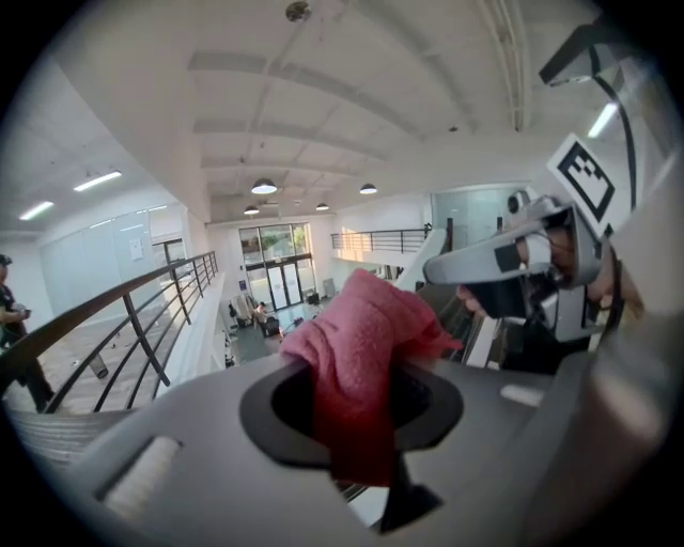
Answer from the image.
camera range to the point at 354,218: 7335 mm
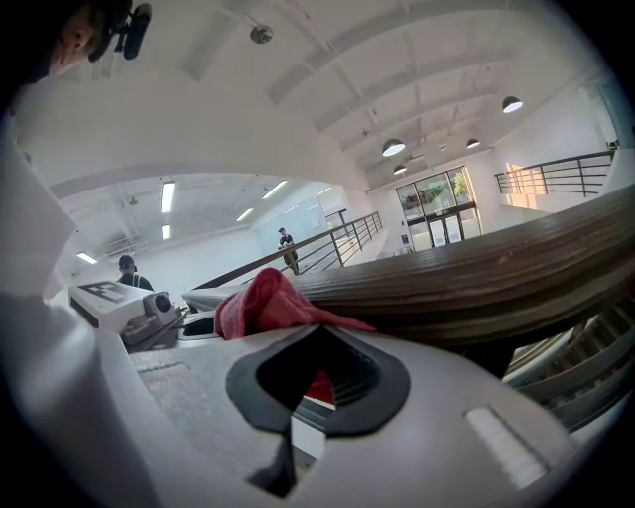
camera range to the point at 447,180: 5143 mm
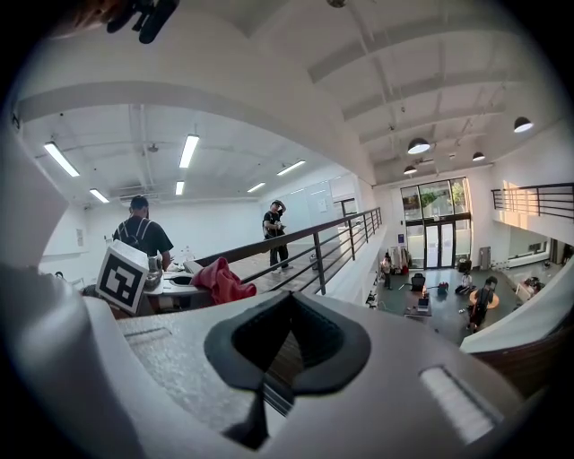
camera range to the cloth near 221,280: 187 mm
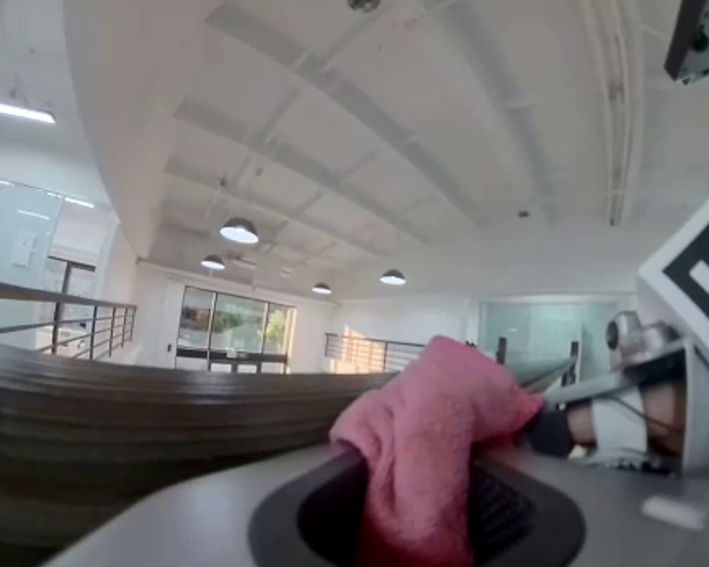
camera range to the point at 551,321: 4665 mm
